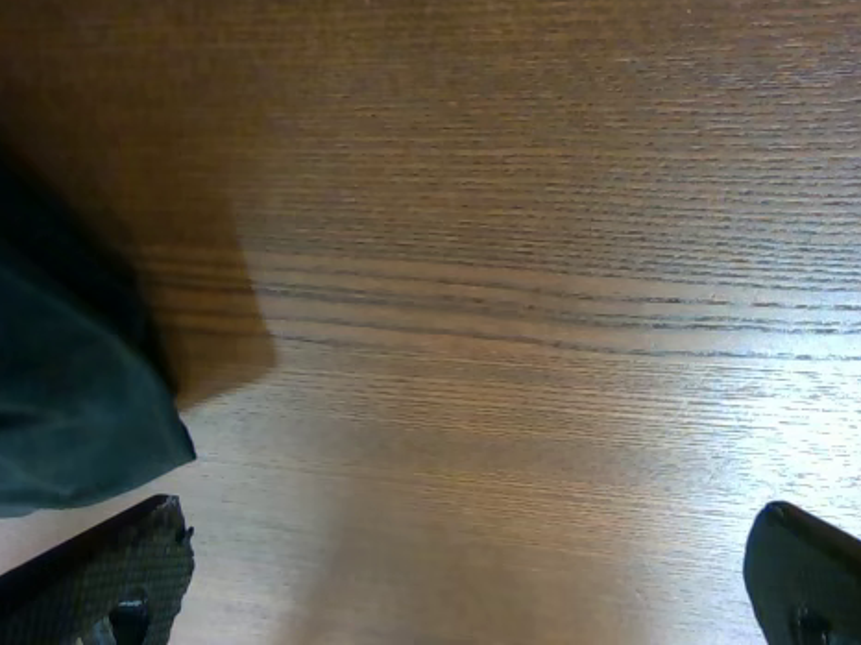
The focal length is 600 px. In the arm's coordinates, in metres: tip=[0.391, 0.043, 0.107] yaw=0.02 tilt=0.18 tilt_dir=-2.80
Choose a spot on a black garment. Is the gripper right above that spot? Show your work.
Black garment: at (32, 420)
Spot straight below the gripper: (529, 253)
Error right in the picture ≈ -0.169 m
Error up in the picture ≈ -0.059 m
Picture right, in the arm's axes = (cos(yaw), sin(yaw)) = (cos(0.02), sin(0.02)) = (1.000, 0.020)
Picture up, in the arm's axes = (-sin(yaw), cos(yaw)) = (-0.020, 1.000)
Move = error right × picture right + error up × picture up = -0.169 × (1.000, 0.020) + (-0.059) × (-0.020, 1.000) = (-0.168, -0.062) m
Target = tip + move = (0.391, 0.043) + (-0.168, -0.062) = (0.223, -0.019) m
Distance to move = √((-0.168)² + (-0.062)²) = 0.179 m
Lined up (within 0.02 m)? 0.179 ≥ 0.02, so no
